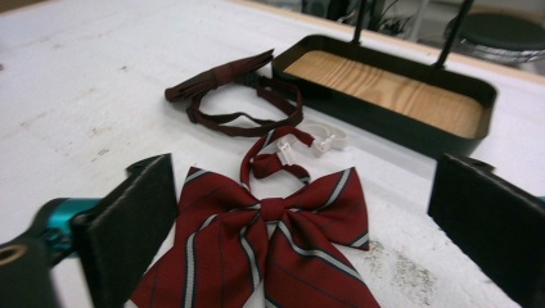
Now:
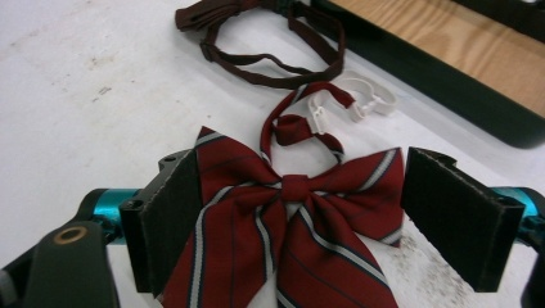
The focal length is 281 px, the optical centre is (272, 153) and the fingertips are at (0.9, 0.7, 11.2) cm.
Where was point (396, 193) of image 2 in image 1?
[358, 204]
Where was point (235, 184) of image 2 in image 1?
[221, 212]
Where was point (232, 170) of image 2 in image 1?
[217, 200]
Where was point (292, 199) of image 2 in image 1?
[271, 217]
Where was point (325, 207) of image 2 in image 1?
[300, 219]
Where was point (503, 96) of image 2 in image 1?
[429, 126]
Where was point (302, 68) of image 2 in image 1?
[270, 120]
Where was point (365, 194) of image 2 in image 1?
[333, 208]
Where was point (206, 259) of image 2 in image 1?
[197, 278]
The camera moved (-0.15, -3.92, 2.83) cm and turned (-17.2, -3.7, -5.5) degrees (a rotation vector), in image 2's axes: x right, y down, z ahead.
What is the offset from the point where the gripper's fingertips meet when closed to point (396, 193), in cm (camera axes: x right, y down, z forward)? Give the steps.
Match in image 1: (358, 204)
Lens distortion: small
Without the rotation = (358, 204) rotated by (17.2, 3.7, 5.5) degrees = (376, 128)
Disparity in y = 128 − 193 = -65 px
Pixels from centre = 128 − 153 = -25 px
Depth = (focal length × move down − pixels from centre × move ahead) / disparity = (281 × (-3.92) − (-25) × 2.83) / (-65) = (-1101.52 − (-70.75)) / (-65) = -1030.77 / (-65) = 15.9 cm
Right of the camera = (x − centre x) × depth / focal length = (396 − 272) × 15.9 / 281 = 7.0 cm
Down from the camera = (y − centre y) × depth / focal length = (193 − 153) × 15.9 / 281 = 2.3 cm
Offset = (right, down, depth) − fingertips = (7.0, 2.3, 15.9) − (0.9, 0.7, 11.2) = (6.1, 1.6, 4.7) cm
Between the fingers? no
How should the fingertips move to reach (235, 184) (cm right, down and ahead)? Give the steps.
Match in image 1: (221, 212)
Lens distortion: small
Without the rotation = (221, 212) rotated by (17.2, 3.7, 5.5) degrees = (239, 123)
Disparity in y = 123 − 184 = -61 px
Pixels from centre = 123 − 153 = -30 px
Depth = (focal length × move down − pixels from centre × move ahead) / disparity = (281 × (-3.92) − (-30) × 2.83) / (-61) = (-1101.52 − (-84.9)) / (-61) = -1016.62 / (-61) = 16.7 cm
Right of the camera = (x − centre x) × depth / focal length = (235 − 272) × 16.7 / 281 = -2.2 cm
Down from the camera = (y − centre y) × depth / focal length = (184 − 153) × 16.7 / 281 = 1.8 cm
Offset = (right, down, depth) − fingertips = (-2.2, 1.8, 16.7) − (0.9, 0.7, 11.2) = (-3.1, 1.1, 5.5) cm
Between the fingers? no
